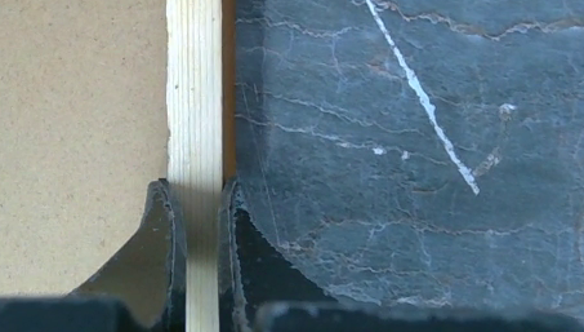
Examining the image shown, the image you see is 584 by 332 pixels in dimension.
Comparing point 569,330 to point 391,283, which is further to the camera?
point 391,283

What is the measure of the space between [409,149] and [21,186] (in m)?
0.114

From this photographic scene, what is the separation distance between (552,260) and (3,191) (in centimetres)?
15.7

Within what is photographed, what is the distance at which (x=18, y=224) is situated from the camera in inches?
6.35

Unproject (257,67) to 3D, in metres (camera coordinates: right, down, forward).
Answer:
(-0.010, -0.028, 0.158)

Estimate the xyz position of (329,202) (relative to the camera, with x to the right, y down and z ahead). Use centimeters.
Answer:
(1.0, 1.0, 16.1)

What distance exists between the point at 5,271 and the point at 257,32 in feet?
0.346

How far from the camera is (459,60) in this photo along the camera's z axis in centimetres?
15.5

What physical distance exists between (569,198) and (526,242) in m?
0.016

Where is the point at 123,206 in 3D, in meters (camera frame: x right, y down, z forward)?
(-0.049, 0.012, 0.159)

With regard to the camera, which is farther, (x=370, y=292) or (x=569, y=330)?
(x=370, y=292)

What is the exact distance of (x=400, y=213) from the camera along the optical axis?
160 mm

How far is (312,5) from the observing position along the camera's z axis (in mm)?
155

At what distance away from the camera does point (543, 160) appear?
157 millimetres

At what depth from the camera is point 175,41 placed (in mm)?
138

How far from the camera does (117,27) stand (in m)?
0.153

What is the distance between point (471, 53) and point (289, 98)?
5.0 cm

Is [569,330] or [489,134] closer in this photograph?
[569,330]

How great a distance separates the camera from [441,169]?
158 mm

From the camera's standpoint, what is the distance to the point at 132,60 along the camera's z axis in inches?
6.05

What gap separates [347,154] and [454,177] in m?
0.029
